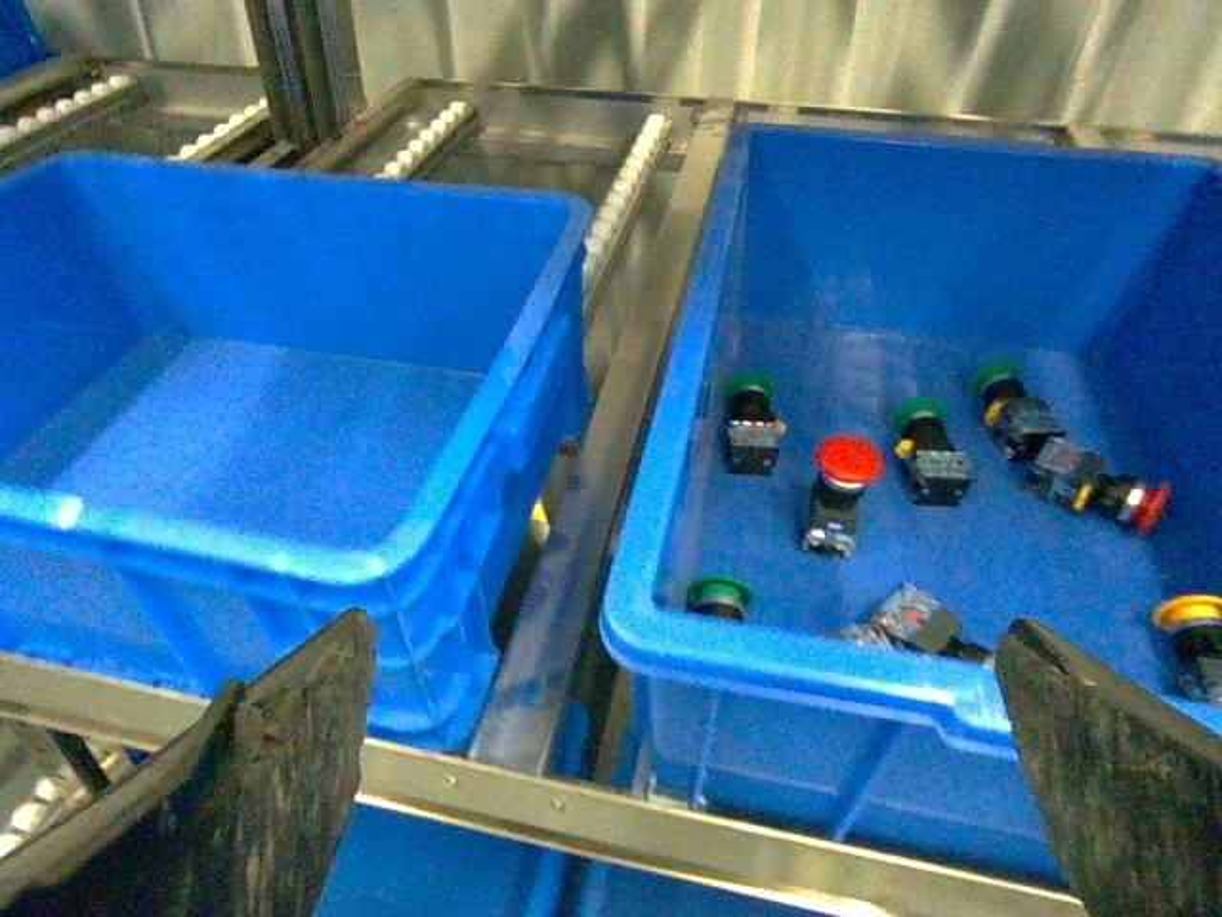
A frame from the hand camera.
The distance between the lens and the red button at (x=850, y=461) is 484 millimetres.
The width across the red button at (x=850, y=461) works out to 42 millimetres.
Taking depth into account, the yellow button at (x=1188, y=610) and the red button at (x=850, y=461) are 200 millimetres apart.
